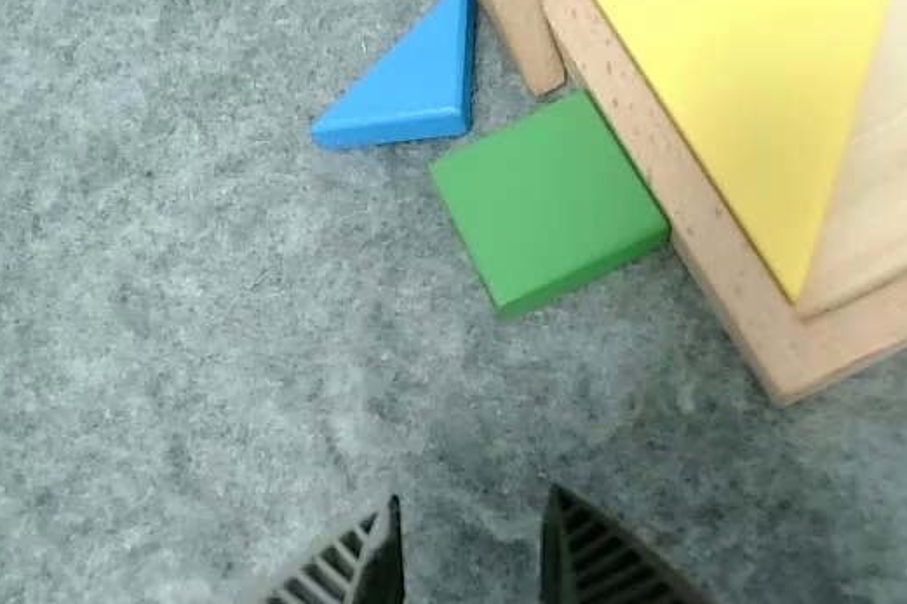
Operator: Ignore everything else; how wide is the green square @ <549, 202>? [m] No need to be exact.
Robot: Around 0.03 m, I'd say.
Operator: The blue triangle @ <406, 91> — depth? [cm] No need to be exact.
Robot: Around 16 cm.
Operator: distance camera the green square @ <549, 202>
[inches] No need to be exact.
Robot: About 6 in from the camera.
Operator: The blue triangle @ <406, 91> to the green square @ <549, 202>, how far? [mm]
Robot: Estimated: 39 mm.
